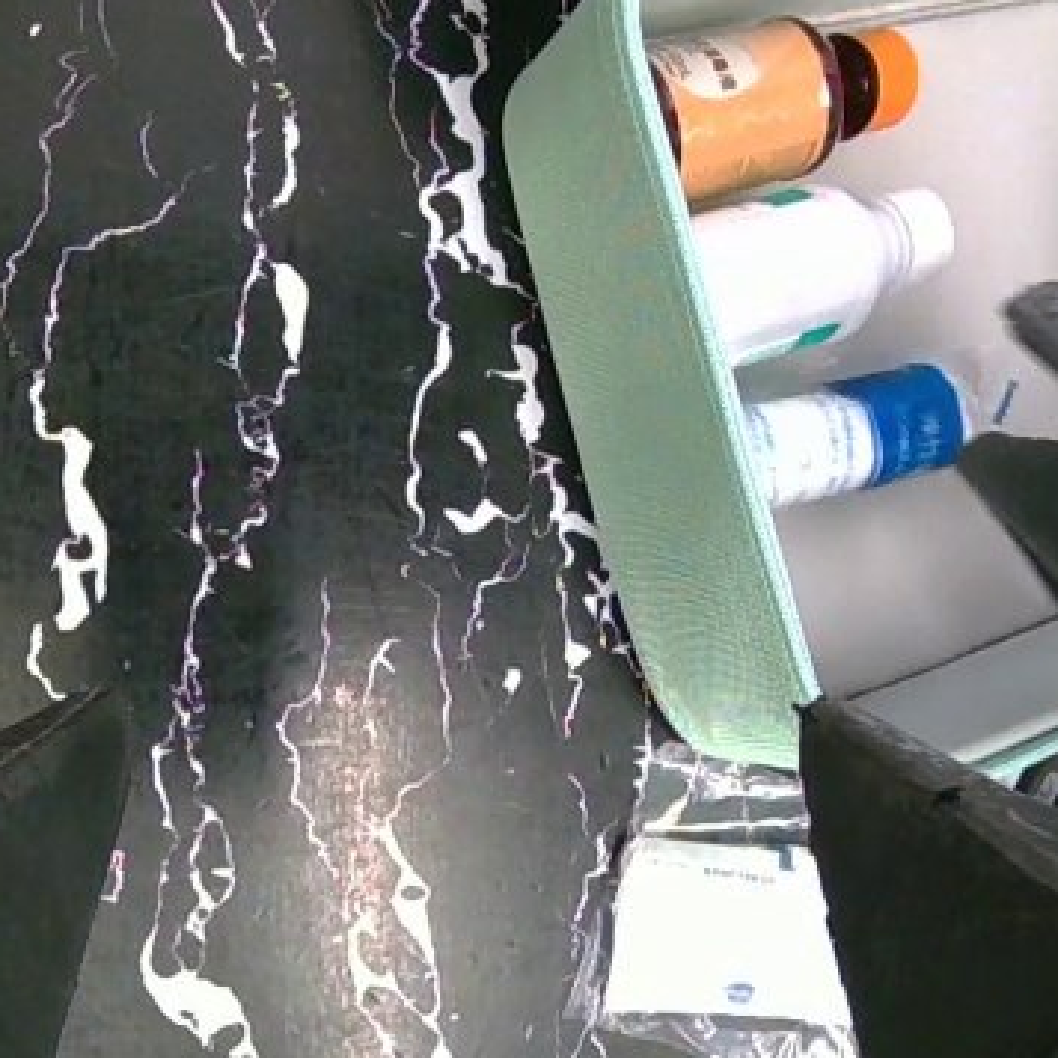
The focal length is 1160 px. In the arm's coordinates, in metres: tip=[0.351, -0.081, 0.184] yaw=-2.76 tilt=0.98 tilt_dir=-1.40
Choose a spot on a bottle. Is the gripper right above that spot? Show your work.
Bottle: pixel (759, 99)
Spot straight below the gripper: (268, 687)
Offset right in the picture ≈ 0.119 m
Offset up in the picture ≈ 0.159 m
Picture right, in the arm's axes = (cos(yaw), sin(yaw)) = (cos(-2.76), sin(-2.76)) = (-0.928, -0.372)
Picture up, in the arm's axes = (-sin(yaw), cos(yaw)) = (0.372, -0.928)
Move = offset right × picture right + offset up × picture up = 0.119 × (-0.928, -0.372) + 0.159 × (0.372, -0.928) = (-0.051, -0.192) m
New position = tip + move = (0.351, -0.081) + (-0.051, -0.192) = (0.300, -0.273) m
Length of the move = √((-0.051)² + (-0.192)²) = 0.199 m
Lined up (within 0.02 m)? 0.199 ≥ 0.02, so no
